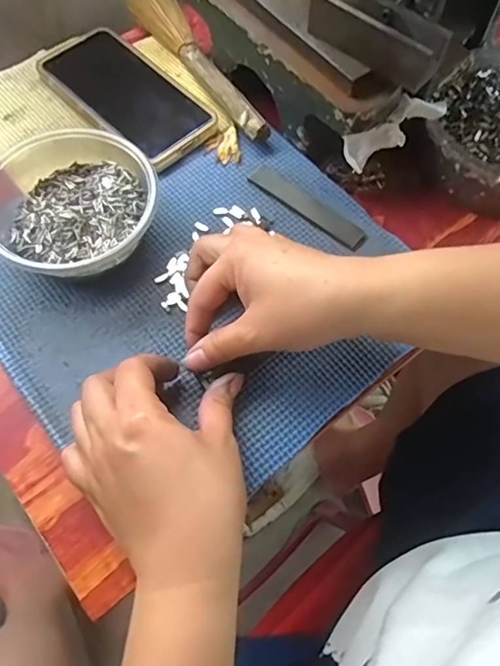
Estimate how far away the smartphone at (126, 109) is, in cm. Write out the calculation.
Edges: (63, 43), (193, 150)
True size across the view ≈ 13.9 cm
Size in the image = sqrt((193 - 63)^2 + (150 - 43)^2) = 168 px
Focal length ≈ 510 px
Distance from the camera = focal length * true size / size in the image = 510 * 13.9 / 168 = 42.2 cm
